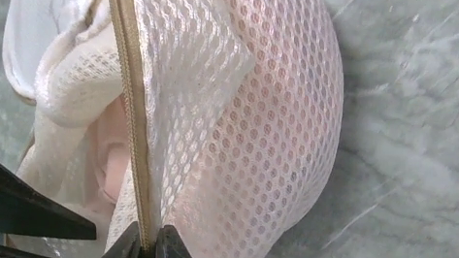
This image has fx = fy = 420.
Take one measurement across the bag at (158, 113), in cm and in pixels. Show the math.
Physical span: about 12.9 cm
Edge pixels: (35, 113), (341, 113)
Span in pixels = 341 - 35 = 306 px
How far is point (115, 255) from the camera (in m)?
0.110
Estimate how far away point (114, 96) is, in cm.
17.4
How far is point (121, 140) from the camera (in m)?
0.189
